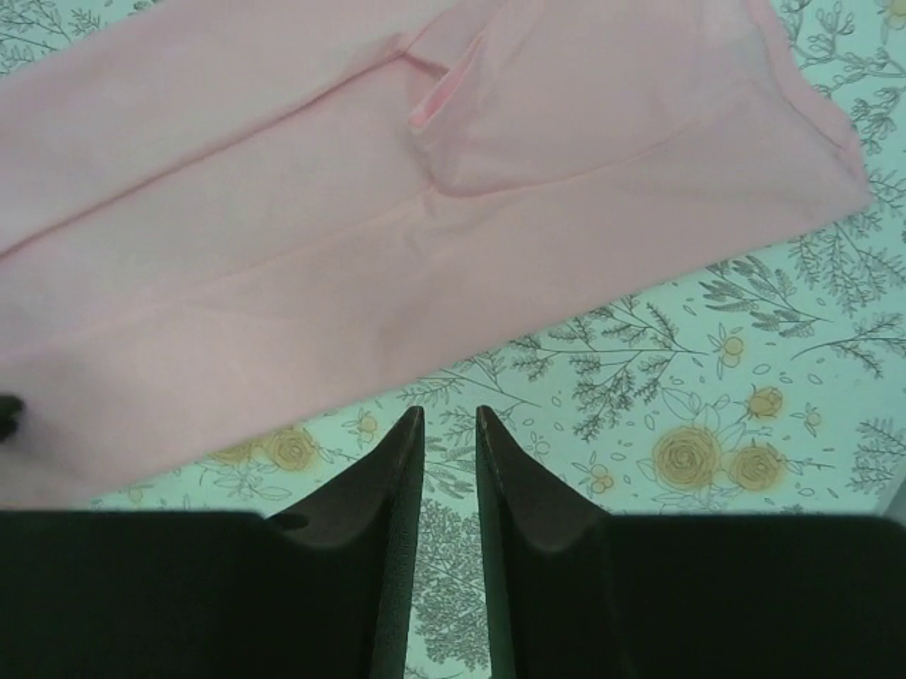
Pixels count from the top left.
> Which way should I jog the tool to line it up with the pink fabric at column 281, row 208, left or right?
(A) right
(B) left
(B) left
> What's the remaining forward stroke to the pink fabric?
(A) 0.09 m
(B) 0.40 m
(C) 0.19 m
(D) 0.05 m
(C) 0.19 m
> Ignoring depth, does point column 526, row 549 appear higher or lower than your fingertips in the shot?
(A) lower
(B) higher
(A) lower
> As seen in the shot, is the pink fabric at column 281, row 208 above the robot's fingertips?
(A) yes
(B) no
(A) yes
